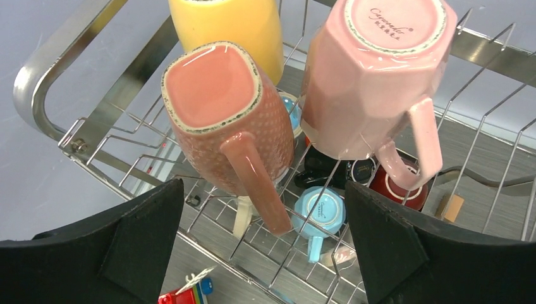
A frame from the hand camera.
With y measured upward from the image's bottom edge, is the y of the yellow mug at <239, 21> less than the y of the pink mug at <227, 113>? no
If the photo is revealed on screen with a downward wipe, which of the yellow mug at <239, 21> or the pink mug at <227, 113> shows up first? the yellow mug
